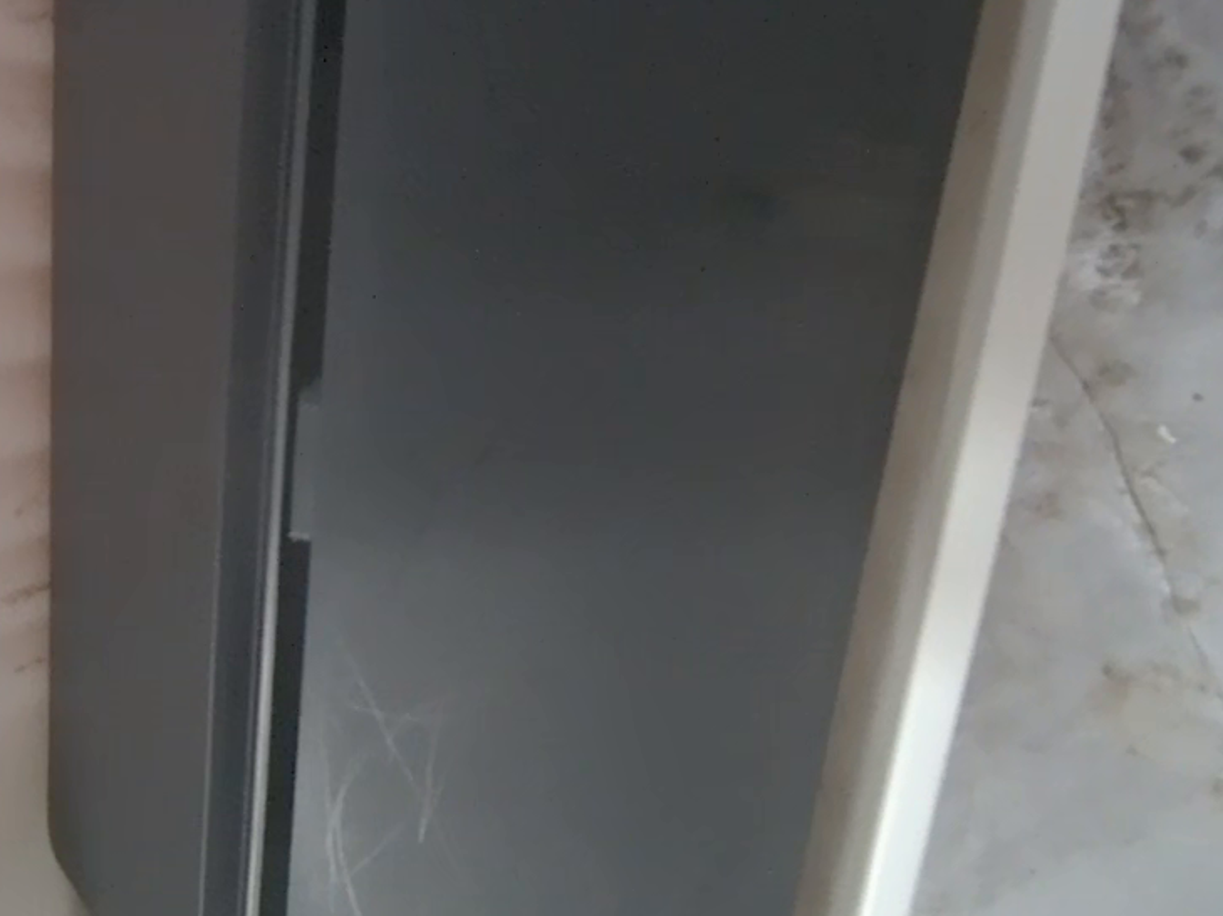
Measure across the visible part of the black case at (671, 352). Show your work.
Real size: about 6.7 cm
Edge pixels: (323, 320), (901, 374)
Apparent size = sqrt((901 - 323)^2 + (374 - 320)^2) = 581 px
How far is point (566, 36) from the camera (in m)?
0.12
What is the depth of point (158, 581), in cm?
16.4
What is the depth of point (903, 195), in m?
0.12
